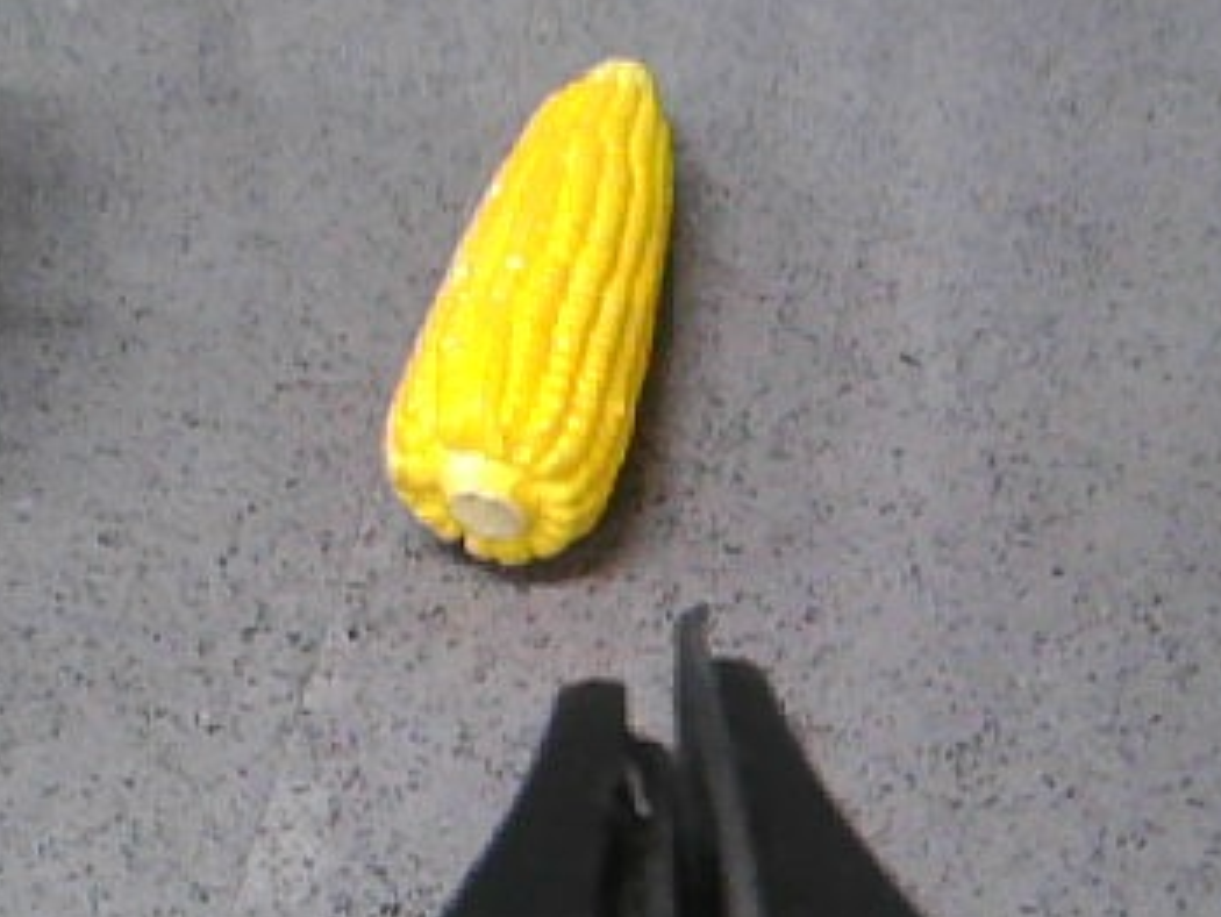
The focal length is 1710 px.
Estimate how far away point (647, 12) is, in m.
0.570
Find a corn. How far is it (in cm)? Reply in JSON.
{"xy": [518, 395], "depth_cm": 35.6}
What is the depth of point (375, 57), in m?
0.551
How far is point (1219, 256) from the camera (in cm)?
45.9
